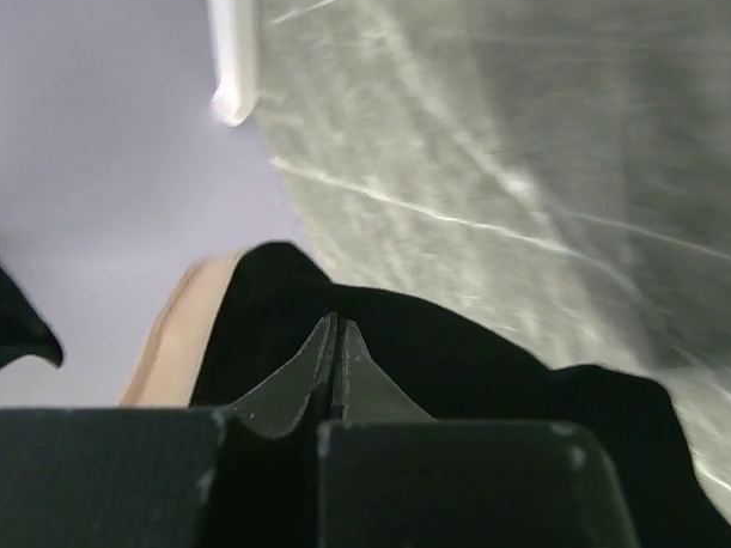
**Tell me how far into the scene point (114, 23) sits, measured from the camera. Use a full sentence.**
In this image, the depth of point (114, 23) is roughly 0.360 metres.

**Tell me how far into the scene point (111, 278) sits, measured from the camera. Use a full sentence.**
In this image, the depth of point (111, 278) is roughly 0.384 metres.

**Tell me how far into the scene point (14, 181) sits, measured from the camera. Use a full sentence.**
In this image, the depth of point (14, 181) is roughly 0.343 metres.

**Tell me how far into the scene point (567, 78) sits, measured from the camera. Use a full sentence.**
In this image, the depth of point (567, 78) is roughly 0.167 metres.

